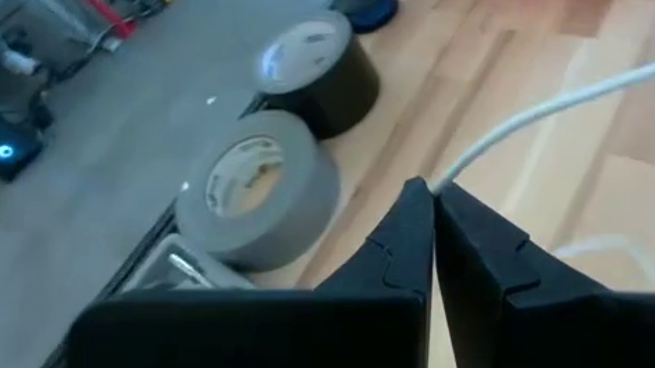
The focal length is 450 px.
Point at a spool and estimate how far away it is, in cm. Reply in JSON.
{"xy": [314, 70], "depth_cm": 40.0}
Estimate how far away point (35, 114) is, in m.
2.428
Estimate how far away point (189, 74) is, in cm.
218.2
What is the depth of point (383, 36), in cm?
50.1
